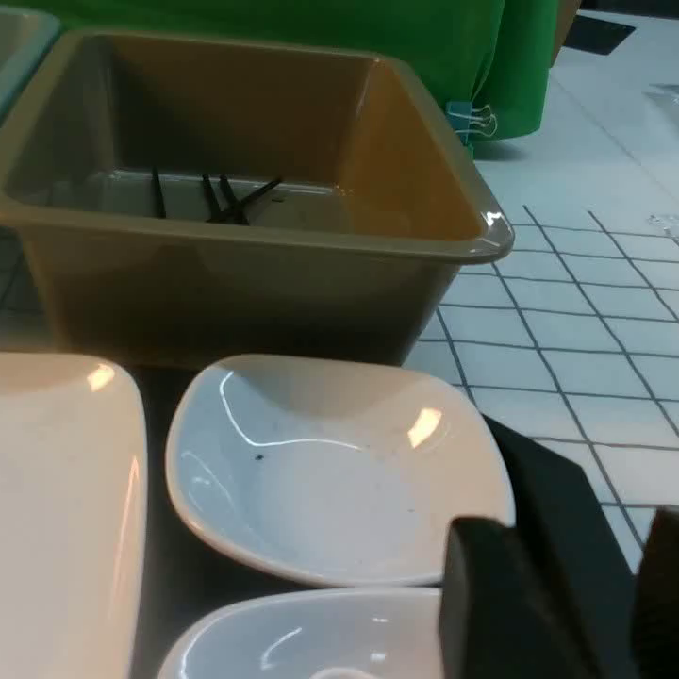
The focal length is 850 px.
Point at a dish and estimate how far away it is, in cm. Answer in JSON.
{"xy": [330, 454], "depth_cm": 37.4}
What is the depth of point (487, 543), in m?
0.10
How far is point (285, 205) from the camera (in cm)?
59.9
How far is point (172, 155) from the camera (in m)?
0.62
